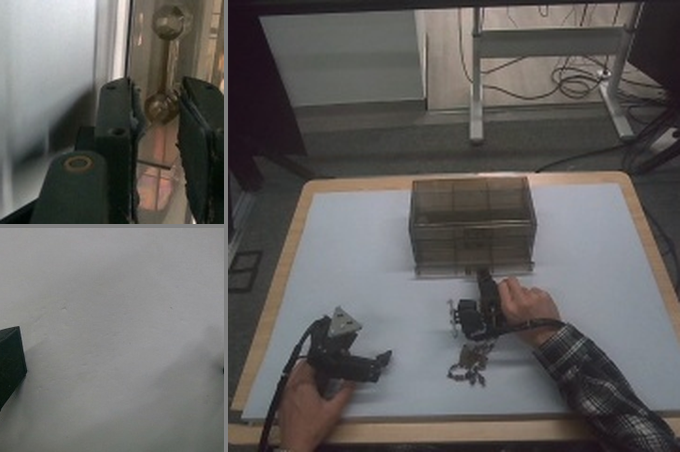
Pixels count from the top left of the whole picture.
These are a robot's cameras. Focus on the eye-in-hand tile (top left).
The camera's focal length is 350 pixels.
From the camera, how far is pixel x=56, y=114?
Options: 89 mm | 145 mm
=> 89 mm
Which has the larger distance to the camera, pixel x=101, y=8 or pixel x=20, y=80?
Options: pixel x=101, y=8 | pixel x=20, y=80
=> pixel x=101, y=8
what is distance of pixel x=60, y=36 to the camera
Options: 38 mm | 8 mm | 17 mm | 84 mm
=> 84 mm
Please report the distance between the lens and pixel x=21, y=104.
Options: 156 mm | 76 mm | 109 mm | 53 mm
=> 76 mm
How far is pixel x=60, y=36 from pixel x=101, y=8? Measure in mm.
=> 23 mm
